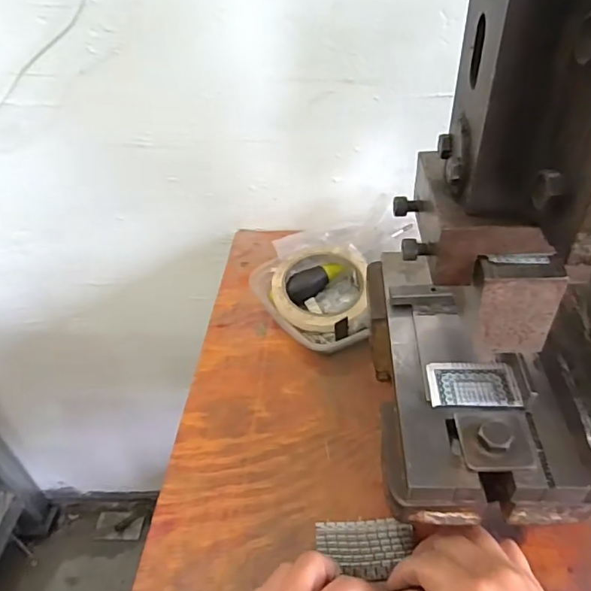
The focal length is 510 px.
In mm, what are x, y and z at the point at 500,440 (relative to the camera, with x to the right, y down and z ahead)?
(121, 85, 296)

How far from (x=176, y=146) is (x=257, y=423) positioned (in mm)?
342

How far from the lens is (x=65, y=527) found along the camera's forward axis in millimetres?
1154

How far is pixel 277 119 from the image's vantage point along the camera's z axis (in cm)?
57.2

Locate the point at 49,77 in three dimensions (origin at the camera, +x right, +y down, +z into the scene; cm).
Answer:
(-25.7, -23.0, 54.6)

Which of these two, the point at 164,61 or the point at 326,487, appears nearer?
the point at 326,487

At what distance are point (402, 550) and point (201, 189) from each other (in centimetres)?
45.9

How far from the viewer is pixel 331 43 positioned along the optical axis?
1.675 feet

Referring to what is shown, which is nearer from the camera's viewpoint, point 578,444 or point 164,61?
point 578,444

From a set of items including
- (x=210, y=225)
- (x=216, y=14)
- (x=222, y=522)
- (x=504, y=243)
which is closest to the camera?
(x=504, y=243)

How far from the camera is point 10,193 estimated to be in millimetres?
639

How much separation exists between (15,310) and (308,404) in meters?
0.548

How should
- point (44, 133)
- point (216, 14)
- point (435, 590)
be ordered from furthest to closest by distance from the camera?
point (44, 133), point (216, 14), point (435, 590)

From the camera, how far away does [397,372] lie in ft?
1.139

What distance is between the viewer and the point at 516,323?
0.899 ft

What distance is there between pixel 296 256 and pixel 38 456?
0.824m

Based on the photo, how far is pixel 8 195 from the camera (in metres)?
0.641

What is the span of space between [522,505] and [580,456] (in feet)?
0.155

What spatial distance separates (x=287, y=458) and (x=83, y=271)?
47.0 cm

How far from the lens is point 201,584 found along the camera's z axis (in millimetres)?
349

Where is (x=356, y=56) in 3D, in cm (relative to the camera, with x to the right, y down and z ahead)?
(6.2, -24.4, 51.4)

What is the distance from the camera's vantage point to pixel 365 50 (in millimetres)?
508
